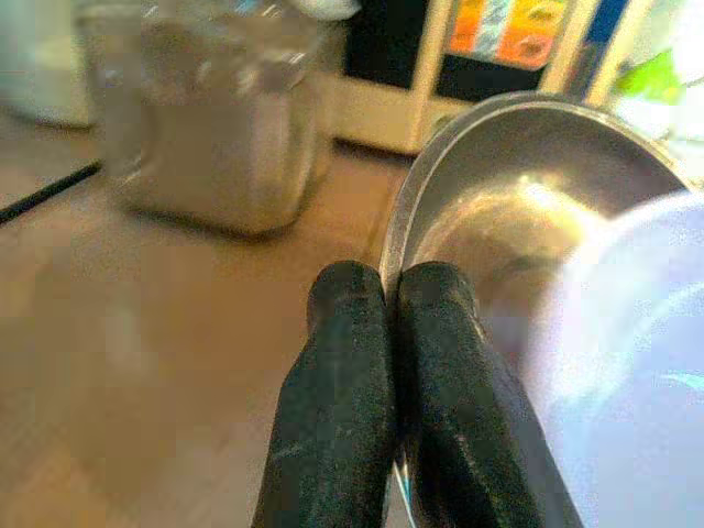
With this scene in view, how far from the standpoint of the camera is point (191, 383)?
0.579 ft

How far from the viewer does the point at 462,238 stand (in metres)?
0.152

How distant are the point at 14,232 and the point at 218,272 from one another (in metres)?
0.114

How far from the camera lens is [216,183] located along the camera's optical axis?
217 mm

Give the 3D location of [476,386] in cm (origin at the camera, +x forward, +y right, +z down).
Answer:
(6.0, 1.7, 1.7)

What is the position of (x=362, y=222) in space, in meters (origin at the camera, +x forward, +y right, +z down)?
(0.285, 0.004, -0.028)

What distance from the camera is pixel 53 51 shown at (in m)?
0.275

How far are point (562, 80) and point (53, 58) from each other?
0.333m

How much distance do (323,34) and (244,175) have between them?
0.075m

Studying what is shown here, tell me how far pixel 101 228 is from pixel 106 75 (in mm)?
89

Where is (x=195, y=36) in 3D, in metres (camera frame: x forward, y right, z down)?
(0.181, -0.067, -0.096)

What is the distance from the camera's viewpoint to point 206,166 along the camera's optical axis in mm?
213

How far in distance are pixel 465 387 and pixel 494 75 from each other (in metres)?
0.285

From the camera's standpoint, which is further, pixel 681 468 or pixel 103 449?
pixel 103 449

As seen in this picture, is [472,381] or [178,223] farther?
[178,223]

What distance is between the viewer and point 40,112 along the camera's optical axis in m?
0.301

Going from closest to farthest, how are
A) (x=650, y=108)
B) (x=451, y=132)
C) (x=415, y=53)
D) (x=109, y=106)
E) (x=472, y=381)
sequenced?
(x=472, y=381)
(x=451, y=132)
(x=109, y=106)
(x=415, y=53)
(x=650, y=108)

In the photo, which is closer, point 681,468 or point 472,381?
point 472,381

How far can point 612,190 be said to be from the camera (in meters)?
0.173

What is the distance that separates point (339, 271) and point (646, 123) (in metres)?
0.363

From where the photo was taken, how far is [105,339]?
188mm

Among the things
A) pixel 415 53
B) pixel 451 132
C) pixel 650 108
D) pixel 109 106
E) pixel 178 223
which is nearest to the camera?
pixel 451 132

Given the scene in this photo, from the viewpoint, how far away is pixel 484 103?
13.2 cm
